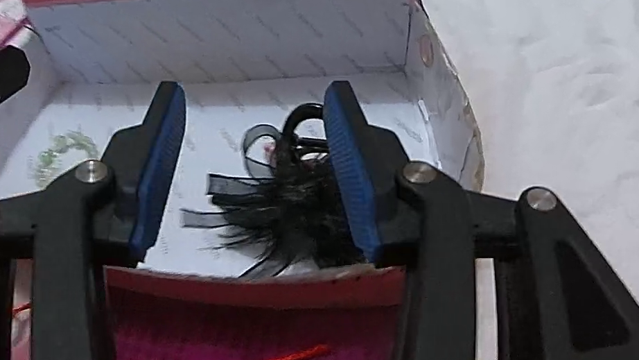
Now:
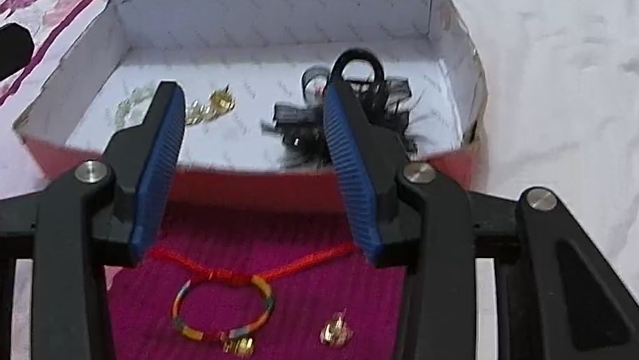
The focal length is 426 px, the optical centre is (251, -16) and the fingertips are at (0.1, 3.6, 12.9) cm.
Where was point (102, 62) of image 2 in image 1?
[26, 101]
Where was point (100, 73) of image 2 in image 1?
[24, 113]
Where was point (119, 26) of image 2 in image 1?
[46, 58]
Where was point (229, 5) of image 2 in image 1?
[168, 35]
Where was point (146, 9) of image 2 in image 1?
[74, 39]
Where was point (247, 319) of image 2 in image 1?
out of view
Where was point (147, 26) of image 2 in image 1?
[76, 58]
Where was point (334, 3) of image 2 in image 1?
[290, 33]
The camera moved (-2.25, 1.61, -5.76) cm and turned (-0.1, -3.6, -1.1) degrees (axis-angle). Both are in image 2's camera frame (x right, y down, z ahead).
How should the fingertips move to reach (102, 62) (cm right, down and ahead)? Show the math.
Match in image 1: (26, 101)
Lens distortion: too large to triangulate
Depth by eye: about 34.1 cm
Right of the camera: about -12.6 cm
Down from the camera: about 6.6 cm
Offset = (right, down, depth) - fingertips = (-12.6, 6.6, 34.1) - (0.1, 3.6, 12.9) = (-12.7, 3.0, 21.2) cm
Between the fingers? no
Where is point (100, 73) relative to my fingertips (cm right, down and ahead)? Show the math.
Match in image 1: (24, 113)
Lens distortion: too large to triangulate
Depth by eye: about 33.6 cm
Right of the camera: about -12.6 cm
Down from the camera: about 7.4 cm
Offset = (right, down, depth) - fingertips = (-12.6, 7.4, 33.6) - (0.1, 3.6, 12.9) = (-12.7, 3.8, 20.7) cm
Between the fingers? no
